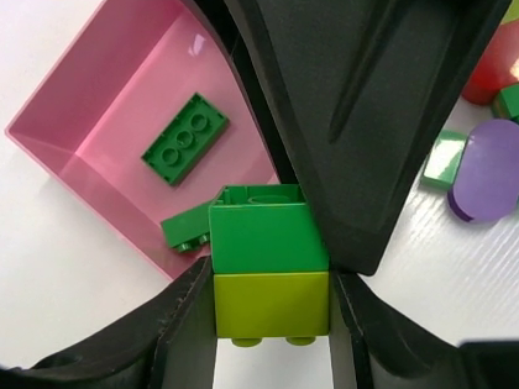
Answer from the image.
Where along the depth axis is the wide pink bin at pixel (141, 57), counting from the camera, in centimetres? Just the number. 37
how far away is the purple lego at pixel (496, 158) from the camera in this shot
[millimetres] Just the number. 291
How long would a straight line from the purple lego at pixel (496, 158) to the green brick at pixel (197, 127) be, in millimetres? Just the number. 203
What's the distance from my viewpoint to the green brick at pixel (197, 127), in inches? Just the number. 14
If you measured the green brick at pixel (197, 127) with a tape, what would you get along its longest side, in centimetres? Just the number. 6
